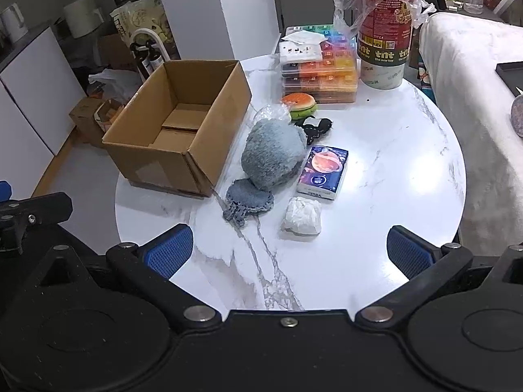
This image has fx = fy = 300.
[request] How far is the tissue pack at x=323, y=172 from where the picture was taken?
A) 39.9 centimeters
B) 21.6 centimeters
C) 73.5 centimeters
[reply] A)
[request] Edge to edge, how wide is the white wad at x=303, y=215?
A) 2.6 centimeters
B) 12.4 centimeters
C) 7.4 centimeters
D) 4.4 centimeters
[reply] D)
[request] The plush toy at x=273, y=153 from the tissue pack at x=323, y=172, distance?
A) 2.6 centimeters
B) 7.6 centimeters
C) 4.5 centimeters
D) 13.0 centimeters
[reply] B)
